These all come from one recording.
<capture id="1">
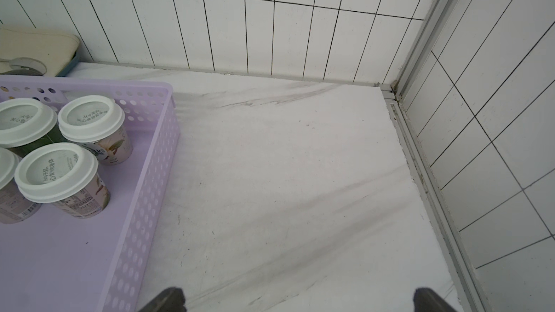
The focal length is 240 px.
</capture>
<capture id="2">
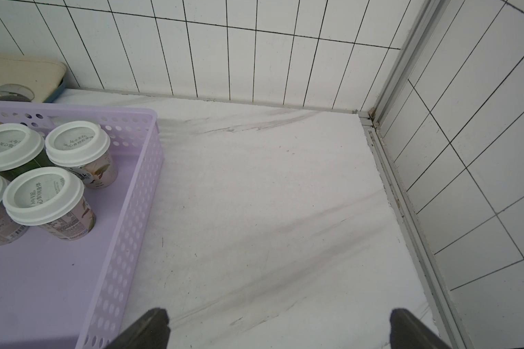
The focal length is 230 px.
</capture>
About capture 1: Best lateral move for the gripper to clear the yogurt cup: right.
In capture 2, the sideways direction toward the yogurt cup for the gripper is left.
